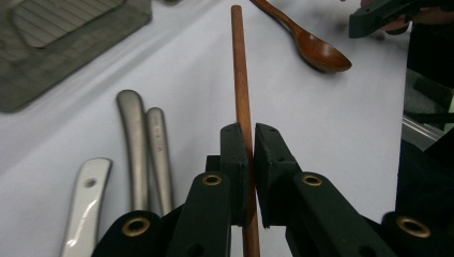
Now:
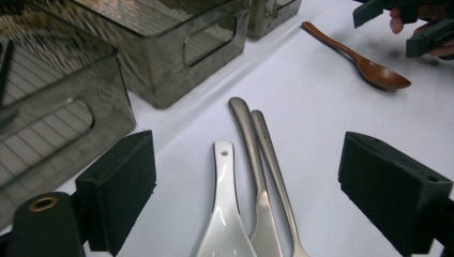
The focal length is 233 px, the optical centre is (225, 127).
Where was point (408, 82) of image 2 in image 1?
[349, 63]
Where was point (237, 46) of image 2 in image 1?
[138, 12]
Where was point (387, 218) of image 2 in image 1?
on the gripper
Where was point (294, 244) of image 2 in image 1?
out of view
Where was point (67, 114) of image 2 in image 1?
out of view
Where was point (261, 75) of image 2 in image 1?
[173, 54]
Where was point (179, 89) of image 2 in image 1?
[35, 82]
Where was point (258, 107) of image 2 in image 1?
[160, 102]
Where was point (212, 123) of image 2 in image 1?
[89, 131]
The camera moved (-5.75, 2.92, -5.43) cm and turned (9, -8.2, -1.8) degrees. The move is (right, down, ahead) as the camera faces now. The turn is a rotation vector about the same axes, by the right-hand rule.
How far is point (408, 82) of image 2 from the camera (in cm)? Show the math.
In image 1: (349, 63)
Lens distortion: small
Without the rotation = (349, 63) rotated by (-9, 8.2, 1.8) degrees = (392, 102)
Shift in y = 102 − 82 = 20 px
Pixels from centre = 102 − 127 = -25 px
Depth = (focal length × move down − pixels from centre × move ahead) ÷ shift = (233 × 2.92 − (-25) × (-5.43)) ÷ 20 = (680.36 − 135.75) ÷ 20 = 544.61 ÷ 20 = 27.2 cm
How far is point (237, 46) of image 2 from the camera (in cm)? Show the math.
In image 1: (138, 12)
Lens distortion: small
Without the rotation = (138, 12) rotated by (-9, 8.2, 1.8) degrees = (181, 56)
Shift in x = 181 − 237 = -56 px
Pixels from centre = 181 − 225 = -44 px
Depth = (focal length × move right − pixels from centre × move ahead) ÷ shift = (233 × (-5.75) − (-44) × (-5.43)) ÷ (-56) = (-1339.75 − 238.92) ÷ (-56) = -1578.67 ÷ (-56) = 28.2 cm
